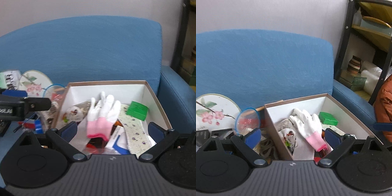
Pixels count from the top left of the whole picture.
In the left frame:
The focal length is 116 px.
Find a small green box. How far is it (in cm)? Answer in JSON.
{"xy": [137, 110], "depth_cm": 33.3}
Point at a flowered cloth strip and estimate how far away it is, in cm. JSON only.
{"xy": [134, 126], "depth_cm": 29.6}
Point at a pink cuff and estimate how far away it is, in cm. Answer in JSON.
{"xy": [100, 127], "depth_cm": 27.2}
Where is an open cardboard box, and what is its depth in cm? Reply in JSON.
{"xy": [156, 102], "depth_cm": 30.7}
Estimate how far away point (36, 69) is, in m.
0.357
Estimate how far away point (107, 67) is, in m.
0.384
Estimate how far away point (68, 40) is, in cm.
34.2
